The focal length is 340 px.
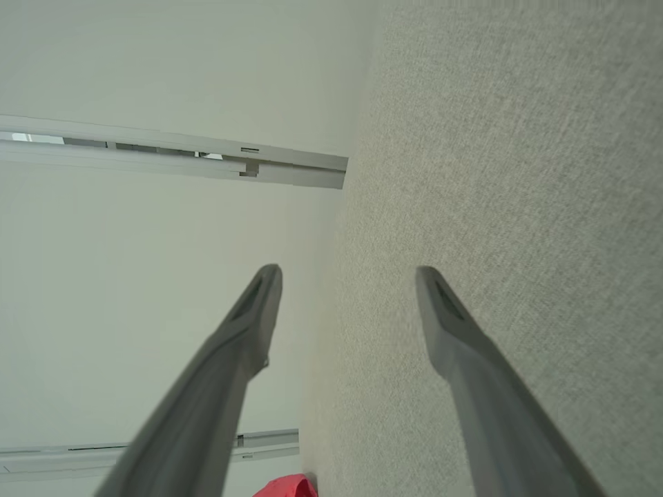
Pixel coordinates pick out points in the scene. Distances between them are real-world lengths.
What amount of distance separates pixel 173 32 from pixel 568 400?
0.701 meters

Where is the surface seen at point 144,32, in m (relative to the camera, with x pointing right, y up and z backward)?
(-0.309, 0.359, -0.559)

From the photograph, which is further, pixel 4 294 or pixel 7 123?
pixel 4 294

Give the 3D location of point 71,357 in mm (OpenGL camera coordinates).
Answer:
(-672, -282, -881)

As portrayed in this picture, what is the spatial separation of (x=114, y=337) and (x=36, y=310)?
0.181 m

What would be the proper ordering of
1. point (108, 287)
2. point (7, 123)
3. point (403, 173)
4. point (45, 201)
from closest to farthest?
point (403, 173)
point (7, 123)
point (45, 201)
point (108, 287)

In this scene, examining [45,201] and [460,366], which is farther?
[45,201]

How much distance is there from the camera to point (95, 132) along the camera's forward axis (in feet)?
2.064

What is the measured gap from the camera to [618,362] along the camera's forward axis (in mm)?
106

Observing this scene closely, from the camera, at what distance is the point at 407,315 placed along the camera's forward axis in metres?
0.229

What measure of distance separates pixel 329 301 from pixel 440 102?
0.952 ft

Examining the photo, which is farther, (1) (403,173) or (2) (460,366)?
(1) (403,173)

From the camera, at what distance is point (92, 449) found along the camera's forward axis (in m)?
1.069

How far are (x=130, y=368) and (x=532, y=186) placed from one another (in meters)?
1.079

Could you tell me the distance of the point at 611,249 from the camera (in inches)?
4.27

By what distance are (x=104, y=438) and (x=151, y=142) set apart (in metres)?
0.985

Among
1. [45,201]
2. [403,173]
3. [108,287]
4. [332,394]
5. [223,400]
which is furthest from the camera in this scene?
[108,287]

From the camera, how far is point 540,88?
136mm

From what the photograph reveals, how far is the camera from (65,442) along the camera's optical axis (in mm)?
1048

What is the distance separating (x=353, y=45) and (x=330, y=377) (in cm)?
55.8

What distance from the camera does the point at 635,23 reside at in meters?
0.101

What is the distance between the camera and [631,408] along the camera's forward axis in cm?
10.2

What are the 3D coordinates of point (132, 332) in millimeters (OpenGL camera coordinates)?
(-507, -214, -876)
